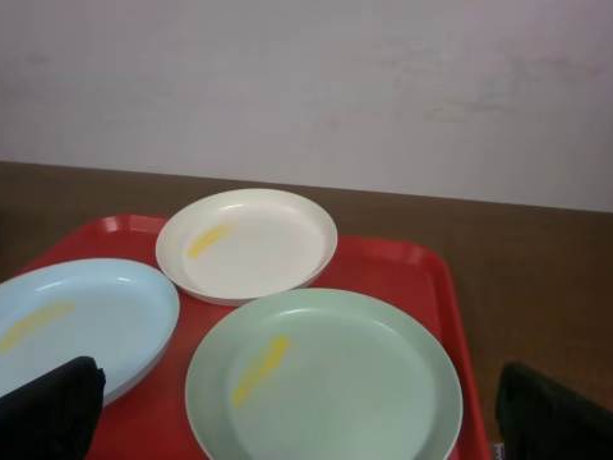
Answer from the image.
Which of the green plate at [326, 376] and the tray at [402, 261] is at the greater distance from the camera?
the tray
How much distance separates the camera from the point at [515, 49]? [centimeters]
~50.7 centimeters
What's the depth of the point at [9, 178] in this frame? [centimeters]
~64.4 centimeters
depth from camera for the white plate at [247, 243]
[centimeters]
~45.9 centimeters
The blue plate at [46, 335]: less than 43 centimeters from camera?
yes
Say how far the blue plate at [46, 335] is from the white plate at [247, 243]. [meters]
~0.206 meters
